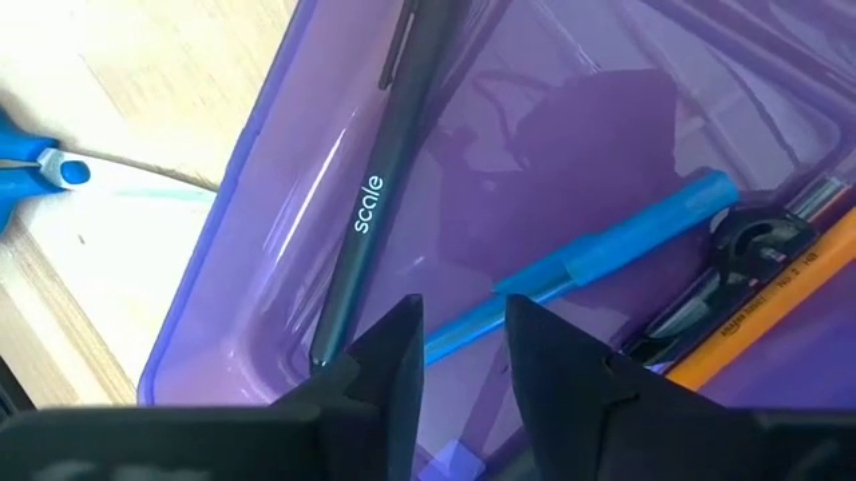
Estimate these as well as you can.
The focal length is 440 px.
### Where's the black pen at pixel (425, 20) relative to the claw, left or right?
Left.

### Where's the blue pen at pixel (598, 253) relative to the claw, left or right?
Right.

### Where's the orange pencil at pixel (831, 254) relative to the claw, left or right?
Right.

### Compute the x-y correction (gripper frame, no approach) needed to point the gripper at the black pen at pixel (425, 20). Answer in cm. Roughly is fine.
Left by 1 cm; up by 7 cm.

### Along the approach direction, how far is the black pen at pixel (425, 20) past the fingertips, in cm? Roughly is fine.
3 cm.

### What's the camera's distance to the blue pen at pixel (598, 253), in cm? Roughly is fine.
11 cm.

